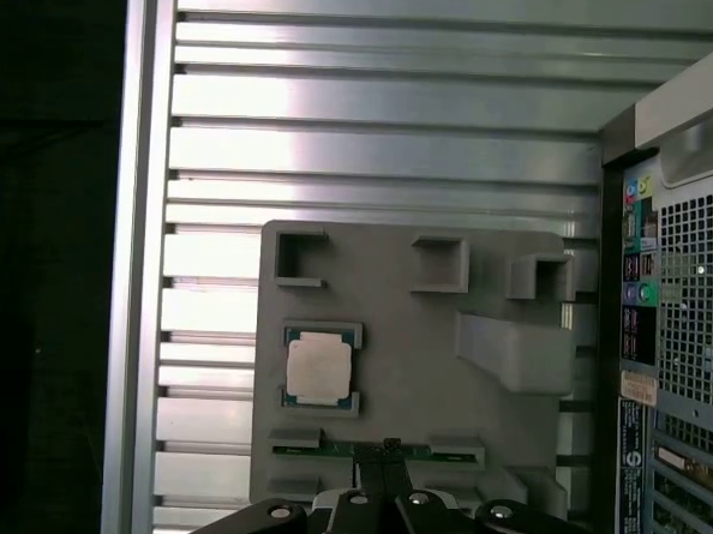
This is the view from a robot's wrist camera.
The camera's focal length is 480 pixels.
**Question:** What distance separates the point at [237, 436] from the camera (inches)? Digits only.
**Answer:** 13.4

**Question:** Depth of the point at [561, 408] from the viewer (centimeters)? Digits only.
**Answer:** 34.4

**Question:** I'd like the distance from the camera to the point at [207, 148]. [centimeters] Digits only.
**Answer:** 35.3

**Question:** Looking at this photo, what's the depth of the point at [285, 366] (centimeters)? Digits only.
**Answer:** 33.7

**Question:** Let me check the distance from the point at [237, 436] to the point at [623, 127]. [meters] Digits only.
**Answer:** 0.339

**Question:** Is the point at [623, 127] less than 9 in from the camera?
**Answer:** no

